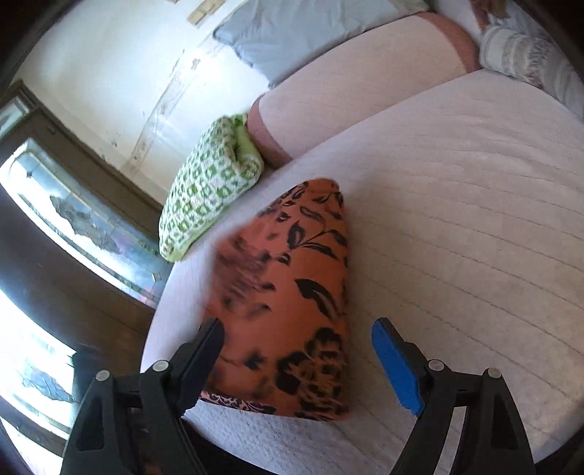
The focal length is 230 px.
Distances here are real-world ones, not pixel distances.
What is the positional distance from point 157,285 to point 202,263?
2.390ft

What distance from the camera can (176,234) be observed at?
68.0cm

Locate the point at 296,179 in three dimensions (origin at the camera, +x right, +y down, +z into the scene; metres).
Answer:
(0.001, -0.179, 0.504)

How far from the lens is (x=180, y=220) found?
0.656 m

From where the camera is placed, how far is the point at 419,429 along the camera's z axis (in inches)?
1.70

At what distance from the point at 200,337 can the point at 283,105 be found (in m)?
0.675

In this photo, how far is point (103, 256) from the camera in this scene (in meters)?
0.849

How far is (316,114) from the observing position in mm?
545

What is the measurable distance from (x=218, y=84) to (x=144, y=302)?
1132mm

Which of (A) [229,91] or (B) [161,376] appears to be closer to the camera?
(B) [161,376]

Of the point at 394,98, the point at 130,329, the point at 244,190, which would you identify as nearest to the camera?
the point at 394,98

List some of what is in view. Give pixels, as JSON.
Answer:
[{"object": "bed", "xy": [456, 219]}]

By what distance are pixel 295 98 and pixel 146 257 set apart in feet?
3.579

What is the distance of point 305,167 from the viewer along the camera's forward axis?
1.698 ft

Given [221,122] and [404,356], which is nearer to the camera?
[404,356]

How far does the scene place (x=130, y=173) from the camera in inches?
40.53

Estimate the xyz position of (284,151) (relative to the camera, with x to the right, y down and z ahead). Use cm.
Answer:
(-3.5, -32.2, 63.8)

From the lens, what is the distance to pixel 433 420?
0.045 meters
